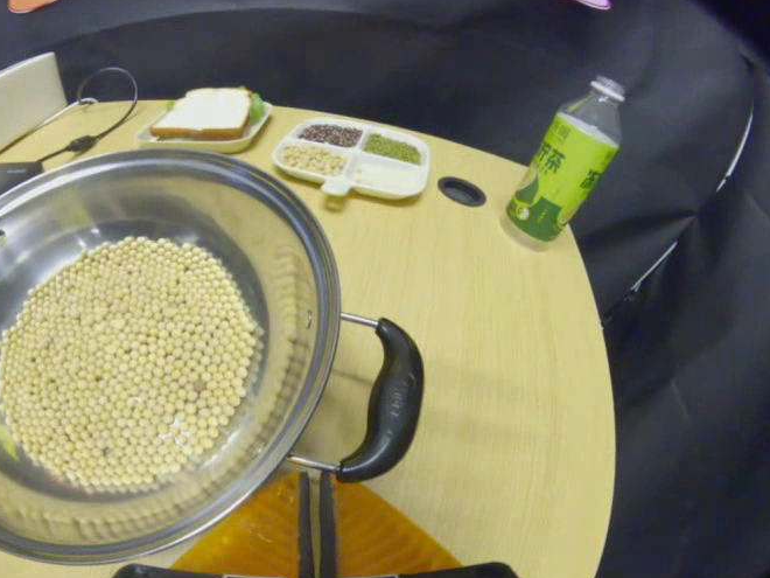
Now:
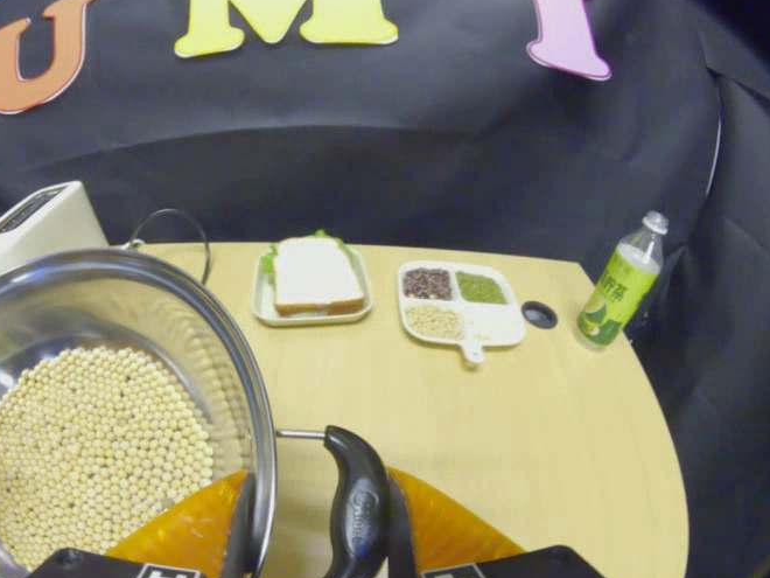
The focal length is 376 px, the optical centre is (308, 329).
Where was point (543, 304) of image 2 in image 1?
[472, 184]
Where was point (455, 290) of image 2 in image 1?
[359, 144]
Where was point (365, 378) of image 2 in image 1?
hidden
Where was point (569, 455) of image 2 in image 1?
[427, 342]
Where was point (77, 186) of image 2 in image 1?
[49, 56]
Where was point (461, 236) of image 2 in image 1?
[423, 125]
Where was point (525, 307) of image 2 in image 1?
[446, 181]
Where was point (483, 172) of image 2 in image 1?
[449, 64]
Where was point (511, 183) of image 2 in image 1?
[482, 82]
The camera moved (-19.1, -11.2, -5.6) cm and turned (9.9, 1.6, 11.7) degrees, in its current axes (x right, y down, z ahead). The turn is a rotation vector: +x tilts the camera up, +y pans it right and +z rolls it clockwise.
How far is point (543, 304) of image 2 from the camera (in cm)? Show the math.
Same point in image 1: (472, 184)
Lens distortion: too large to triangulate
Depth ≈ 46.1 cm
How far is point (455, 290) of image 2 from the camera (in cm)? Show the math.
Same point in image 1: (359, 144)
Lens distortion: too large to triangulate
Depth ≈ 46.5 cm
